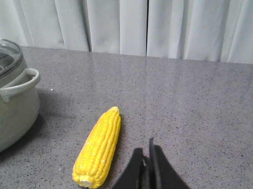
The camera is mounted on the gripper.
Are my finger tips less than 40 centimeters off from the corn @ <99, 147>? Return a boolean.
True
